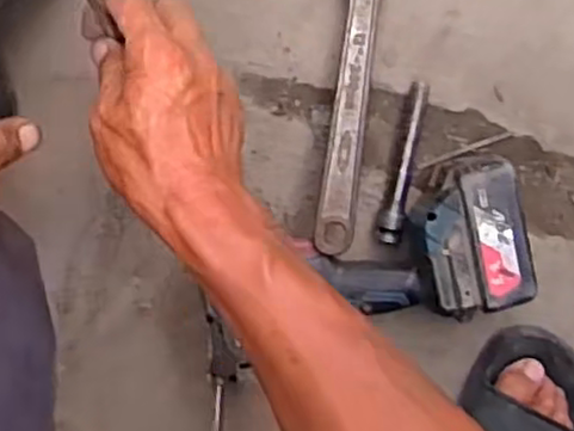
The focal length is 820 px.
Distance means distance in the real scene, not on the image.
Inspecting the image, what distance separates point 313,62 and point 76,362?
11.81 inches

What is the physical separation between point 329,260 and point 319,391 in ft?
0.739

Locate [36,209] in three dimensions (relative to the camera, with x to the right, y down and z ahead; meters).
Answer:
(-0.187, -0.006, 0.657)

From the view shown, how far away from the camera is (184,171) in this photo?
0.447m

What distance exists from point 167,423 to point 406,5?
38.7 cm

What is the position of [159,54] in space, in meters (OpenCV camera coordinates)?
(-0.067, -0.087, 0.449)

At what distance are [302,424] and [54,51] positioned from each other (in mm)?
367

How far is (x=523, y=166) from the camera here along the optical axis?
656 millimetres

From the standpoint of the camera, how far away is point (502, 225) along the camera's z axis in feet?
1.912

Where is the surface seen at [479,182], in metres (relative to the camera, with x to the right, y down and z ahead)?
(0.140, -0.024, 0.581)

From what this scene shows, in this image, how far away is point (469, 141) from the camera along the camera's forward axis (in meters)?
0.650

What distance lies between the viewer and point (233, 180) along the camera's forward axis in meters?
0.455

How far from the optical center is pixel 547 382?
25.32 inches

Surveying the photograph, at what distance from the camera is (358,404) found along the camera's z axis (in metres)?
0.386

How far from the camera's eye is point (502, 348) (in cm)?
65.0

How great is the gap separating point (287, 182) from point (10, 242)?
20.4 centimetres

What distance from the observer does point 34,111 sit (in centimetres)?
64.4

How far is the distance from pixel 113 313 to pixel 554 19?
423 millimetres
